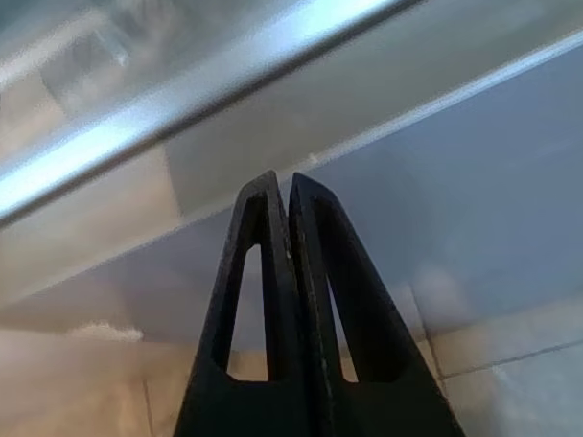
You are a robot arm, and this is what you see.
closer one (pixel (43, 247), pixel (490, 283)) = pixel (43, 247)
pixel (12, 201) distance to camera (metres) = 0.437
range to pixel (445, 366) (metres) = 1.065
proximity winner pixel (155, 158) vs pixel (556, 418) = pixel (155, 158)
pixel (116, 192) observed depth (metres) = 0.409
